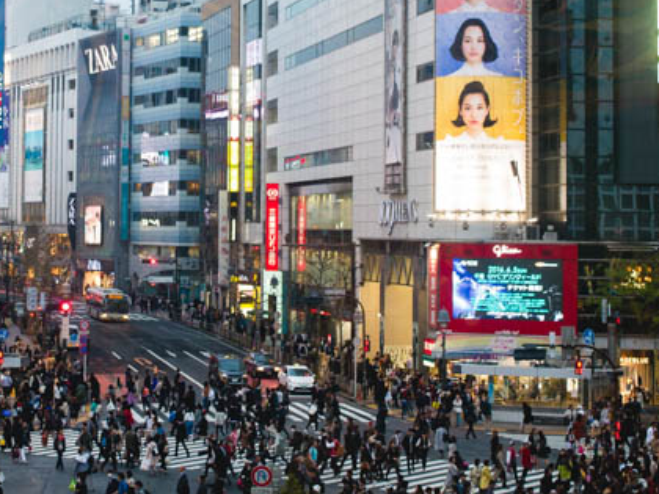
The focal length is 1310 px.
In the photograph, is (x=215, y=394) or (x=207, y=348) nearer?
(x=215, y=394)

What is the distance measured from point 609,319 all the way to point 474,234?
740 centimetres

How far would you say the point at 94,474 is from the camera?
127ft

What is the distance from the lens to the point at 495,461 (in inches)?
1508

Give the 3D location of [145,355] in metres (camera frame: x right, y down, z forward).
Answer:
(-10.14, 5.93, 72.17)

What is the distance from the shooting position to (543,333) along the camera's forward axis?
200 feet

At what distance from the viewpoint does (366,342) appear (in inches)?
2713

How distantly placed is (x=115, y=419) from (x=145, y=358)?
2706cm

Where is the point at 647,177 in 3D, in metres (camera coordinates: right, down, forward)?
(14.88, -3.30, 62.80)

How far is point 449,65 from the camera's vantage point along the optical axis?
6203cm

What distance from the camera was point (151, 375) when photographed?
173 ft

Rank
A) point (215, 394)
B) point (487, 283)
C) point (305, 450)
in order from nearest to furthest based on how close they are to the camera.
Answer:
1. point (305, 450)
2. point (215, 394)
3. point (487, 283)

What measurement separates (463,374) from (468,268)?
5740mm

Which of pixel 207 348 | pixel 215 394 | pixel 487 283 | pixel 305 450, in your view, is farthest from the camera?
pixel 207 348

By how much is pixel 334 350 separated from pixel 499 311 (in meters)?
15.6

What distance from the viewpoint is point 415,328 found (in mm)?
65484

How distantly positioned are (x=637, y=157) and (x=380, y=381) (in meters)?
19.8

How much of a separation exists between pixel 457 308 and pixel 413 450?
19.9 meters

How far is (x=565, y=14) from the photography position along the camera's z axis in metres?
61.7

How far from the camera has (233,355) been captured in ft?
246

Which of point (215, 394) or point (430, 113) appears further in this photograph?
point (430, 113)

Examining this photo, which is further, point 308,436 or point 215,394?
point 215,394

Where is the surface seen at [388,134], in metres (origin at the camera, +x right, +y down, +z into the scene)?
(3.06, -5.93, 68.82)
